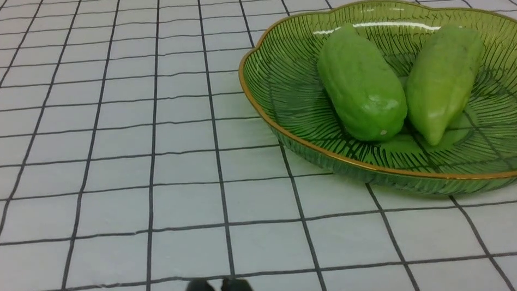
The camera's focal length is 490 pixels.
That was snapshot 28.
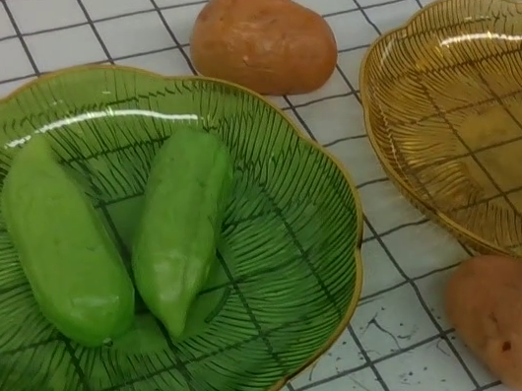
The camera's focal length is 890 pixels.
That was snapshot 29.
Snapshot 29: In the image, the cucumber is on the left.
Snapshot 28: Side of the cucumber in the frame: right.
